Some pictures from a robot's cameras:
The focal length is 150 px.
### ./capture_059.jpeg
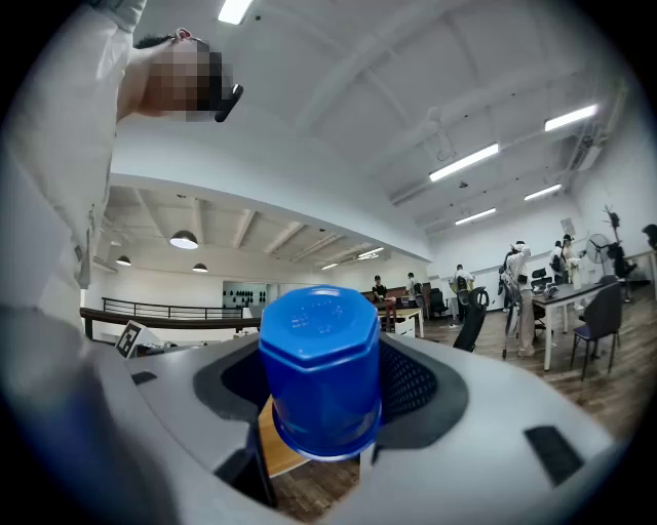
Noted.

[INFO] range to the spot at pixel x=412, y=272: 557cm
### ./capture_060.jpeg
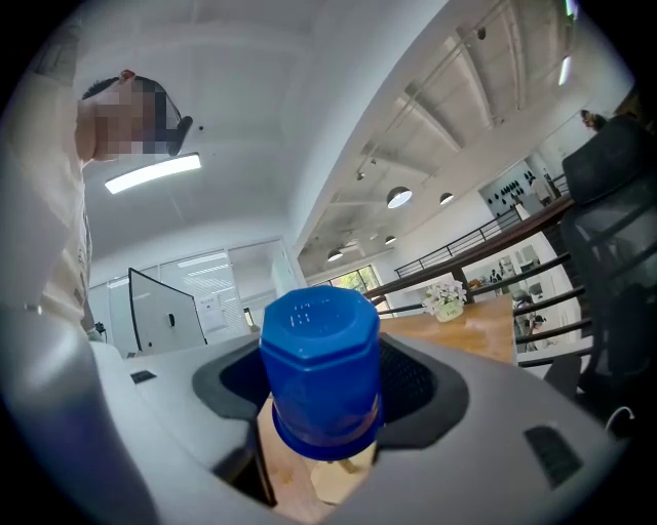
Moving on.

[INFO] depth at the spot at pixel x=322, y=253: 605cm
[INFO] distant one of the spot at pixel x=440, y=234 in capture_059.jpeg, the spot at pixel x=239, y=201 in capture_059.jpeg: The spot at pixel x=440, y=234 in capture_059.jpeg
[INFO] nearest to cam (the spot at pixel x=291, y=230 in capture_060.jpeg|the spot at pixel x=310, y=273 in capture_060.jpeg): The spot at pixel x=291, y=230 in capture_060.jpeg
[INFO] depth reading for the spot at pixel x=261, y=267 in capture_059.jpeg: 703cm
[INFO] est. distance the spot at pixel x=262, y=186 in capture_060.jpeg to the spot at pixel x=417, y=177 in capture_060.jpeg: 481cm
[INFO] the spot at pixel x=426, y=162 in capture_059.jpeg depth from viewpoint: 260cm
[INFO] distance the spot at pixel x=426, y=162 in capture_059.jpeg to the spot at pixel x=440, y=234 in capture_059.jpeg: 331cm
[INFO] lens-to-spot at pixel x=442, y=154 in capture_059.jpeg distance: 233cm
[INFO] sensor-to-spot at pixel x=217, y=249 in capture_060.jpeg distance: 213cm
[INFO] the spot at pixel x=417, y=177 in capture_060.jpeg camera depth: 449cm
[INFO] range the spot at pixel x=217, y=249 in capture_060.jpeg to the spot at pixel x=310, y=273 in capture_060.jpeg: 370cm
